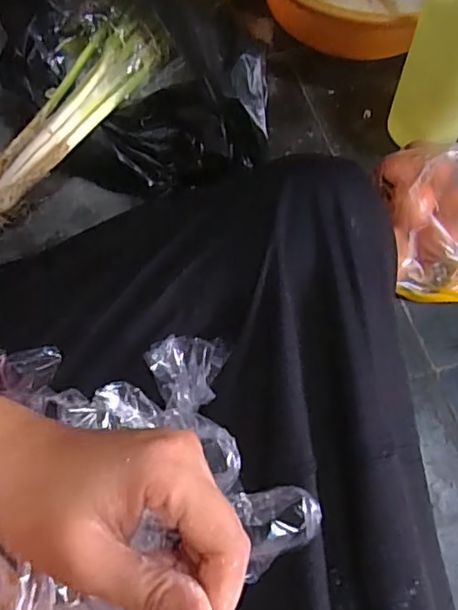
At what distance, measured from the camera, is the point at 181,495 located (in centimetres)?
22.1

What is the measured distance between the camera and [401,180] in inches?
19.85

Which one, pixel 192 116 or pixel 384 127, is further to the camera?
pixel 384 127

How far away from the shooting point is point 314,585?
0.307 metres

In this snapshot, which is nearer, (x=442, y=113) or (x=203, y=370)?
(x=203, y=370)

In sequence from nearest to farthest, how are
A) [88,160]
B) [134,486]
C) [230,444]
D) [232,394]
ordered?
[134,486] < [230,444] < [232,394] < [88,160]

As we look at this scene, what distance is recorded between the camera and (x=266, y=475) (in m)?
0.316

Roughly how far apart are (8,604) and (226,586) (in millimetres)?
164

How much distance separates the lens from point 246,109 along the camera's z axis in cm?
49.1

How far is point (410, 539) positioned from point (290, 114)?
0.460m

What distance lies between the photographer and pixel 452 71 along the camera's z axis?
0.478m

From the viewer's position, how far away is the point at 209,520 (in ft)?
0.722

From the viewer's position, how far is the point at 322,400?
326 millimetres

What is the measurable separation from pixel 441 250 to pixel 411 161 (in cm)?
8.8

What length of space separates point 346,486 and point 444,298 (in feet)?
0.870

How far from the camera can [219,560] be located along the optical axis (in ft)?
0.716

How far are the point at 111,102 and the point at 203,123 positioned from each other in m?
0.090

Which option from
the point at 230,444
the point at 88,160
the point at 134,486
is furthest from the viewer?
the point at 88,160

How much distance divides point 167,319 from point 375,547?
0.171 metres

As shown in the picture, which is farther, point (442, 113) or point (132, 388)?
point (442, 113)

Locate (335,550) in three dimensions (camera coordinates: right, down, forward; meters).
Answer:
(0.059, 0.134, 0.325)

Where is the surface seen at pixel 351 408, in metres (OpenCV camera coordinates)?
(0.070, 0.058, 0.326)

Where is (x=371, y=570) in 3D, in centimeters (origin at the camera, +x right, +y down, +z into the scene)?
(7.6, 14.1, 31.5)
